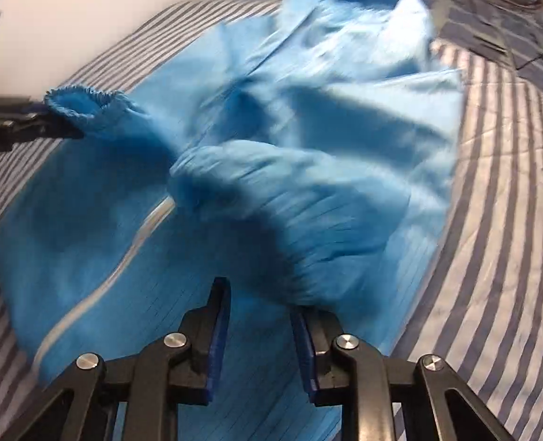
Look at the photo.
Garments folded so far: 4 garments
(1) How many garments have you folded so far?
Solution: You have folded 4 garments so far.
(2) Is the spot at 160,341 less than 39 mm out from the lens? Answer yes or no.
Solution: no
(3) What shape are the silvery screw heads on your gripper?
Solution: They are round.
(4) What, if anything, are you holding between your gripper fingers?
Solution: Nothing is clearly held; the fingers are apart, with blue fabric lying beyond them.
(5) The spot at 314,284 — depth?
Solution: The spot at 314,284 appears at a camera distance of 97 mm.
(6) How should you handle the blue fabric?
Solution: Pinch a fold of it gently and lift slowly so it doesn't snag or stretch.
